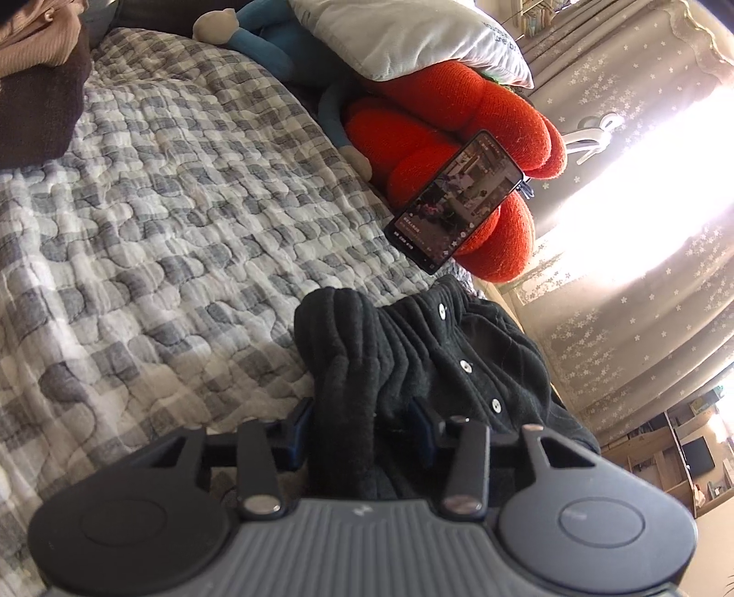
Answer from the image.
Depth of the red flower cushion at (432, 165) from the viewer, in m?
0.355 m
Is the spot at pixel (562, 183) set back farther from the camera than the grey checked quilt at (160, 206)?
yes
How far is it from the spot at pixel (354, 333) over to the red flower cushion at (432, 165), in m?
0.288 m
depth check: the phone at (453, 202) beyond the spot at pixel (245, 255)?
yes
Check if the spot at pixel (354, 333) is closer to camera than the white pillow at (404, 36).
yes
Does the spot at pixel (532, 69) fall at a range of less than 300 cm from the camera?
yes
